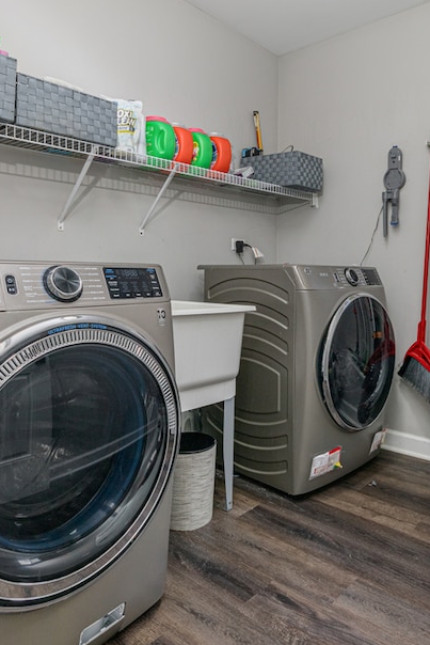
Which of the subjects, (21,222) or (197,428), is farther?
(197,428)

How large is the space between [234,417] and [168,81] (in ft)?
5.53

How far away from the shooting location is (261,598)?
1536 mm

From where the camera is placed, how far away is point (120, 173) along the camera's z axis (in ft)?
7.26

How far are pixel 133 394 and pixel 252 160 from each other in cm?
184

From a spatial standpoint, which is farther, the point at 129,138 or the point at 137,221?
the point at 137,221

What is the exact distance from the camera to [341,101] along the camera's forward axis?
2.72 meters

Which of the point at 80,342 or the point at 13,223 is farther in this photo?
the point at 13,223

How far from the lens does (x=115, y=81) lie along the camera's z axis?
217cm

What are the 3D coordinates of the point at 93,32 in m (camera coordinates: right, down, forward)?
(-0.54, -1.29, 2.07)

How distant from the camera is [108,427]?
1.26 meters

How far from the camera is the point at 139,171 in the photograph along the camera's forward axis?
2.25m

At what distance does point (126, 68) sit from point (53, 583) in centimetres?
205

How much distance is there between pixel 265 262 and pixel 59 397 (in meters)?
2.06

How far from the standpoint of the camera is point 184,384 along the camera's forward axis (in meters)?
1.77

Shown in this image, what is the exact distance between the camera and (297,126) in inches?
116

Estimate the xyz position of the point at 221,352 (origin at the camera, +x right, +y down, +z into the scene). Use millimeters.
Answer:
(29, 108, 1884)

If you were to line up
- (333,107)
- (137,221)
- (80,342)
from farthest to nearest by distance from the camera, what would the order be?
1. (333,107)
2. (137,221)
3. (80,342)

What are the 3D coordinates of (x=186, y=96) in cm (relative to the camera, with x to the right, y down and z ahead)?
(-15, -120, 247)

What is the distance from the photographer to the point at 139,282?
1.30m

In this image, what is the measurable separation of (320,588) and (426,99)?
7.53 ft

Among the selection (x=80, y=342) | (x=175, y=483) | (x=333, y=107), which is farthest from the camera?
(x=333, y=107)

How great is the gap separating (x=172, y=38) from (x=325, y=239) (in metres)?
1.40
